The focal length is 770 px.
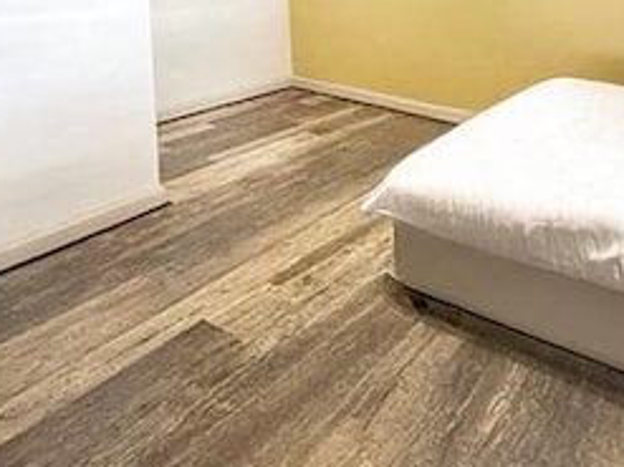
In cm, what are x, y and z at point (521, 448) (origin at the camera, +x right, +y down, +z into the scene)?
(55, 55, 202)

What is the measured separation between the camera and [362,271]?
10.2 ft

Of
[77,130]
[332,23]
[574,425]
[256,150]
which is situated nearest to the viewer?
[574,425]

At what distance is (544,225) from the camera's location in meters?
2.27

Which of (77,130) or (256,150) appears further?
(256,150)

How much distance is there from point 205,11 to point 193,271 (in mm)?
3026

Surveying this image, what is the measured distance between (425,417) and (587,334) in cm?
57

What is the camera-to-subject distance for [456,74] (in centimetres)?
521

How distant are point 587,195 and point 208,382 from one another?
50.1 inches

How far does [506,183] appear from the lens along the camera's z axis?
2473 millimetres

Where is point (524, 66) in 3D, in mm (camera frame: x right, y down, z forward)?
(1397, -1092, 4812)

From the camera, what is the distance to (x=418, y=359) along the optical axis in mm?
2471

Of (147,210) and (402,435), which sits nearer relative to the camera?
(402,435)

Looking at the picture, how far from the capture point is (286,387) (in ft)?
7.86

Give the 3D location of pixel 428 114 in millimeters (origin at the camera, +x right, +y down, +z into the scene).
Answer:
(847, -858, 5425)

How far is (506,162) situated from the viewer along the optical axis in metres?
2.67

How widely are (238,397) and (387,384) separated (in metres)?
0.43

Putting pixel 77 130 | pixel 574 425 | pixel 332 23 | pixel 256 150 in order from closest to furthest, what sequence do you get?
pixel 574 425 < pixel 77 130 < pixel 256 150 < pixel 332 23

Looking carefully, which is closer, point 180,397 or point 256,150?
point 180,397

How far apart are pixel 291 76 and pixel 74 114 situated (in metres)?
3.18

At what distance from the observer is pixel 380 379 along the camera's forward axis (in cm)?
239

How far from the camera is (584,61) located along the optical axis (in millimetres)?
4494

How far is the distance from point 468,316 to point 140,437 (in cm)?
110
